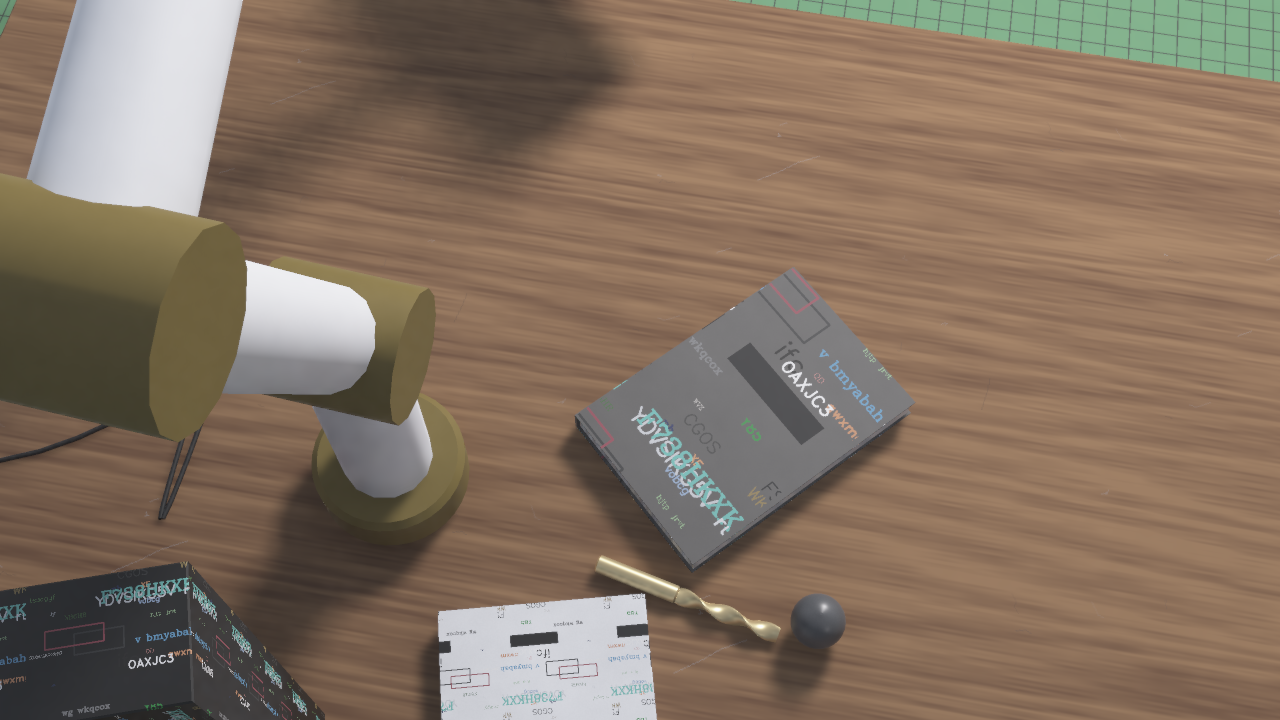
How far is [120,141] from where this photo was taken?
0.475 m

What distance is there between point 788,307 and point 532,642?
272 mm

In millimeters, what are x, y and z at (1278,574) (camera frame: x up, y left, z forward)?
(-132, -392, 910)

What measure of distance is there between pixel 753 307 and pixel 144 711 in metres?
0.502

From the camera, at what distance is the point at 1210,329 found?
3.216 feet

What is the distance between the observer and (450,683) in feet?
2.823

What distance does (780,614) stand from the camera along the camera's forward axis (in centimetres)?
89.6

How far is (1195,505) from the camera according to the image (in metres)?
0.928

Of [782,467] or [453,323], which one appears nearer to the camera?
[782,467]

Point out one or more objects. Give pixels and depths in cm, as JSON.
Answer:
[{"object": "ball", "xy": [818, 621], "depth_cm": 86.2}]

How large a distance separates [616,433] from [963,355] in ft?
0.774

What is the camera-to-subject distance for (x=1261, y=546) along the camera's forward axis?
917 mm

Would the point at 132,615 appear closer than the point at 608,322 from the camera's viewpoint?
Yes

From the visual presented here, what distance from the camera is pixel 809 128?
1044 mm

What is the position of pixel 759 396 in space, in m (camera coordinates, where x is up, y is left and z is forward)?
(-0.023, -0.076, 0.937)

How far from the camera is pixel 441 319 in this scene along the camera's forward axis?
3.210 feet

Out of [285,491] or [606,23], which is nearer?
[285,491]

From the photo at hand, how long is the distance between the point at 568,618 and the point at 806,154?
1.218ft
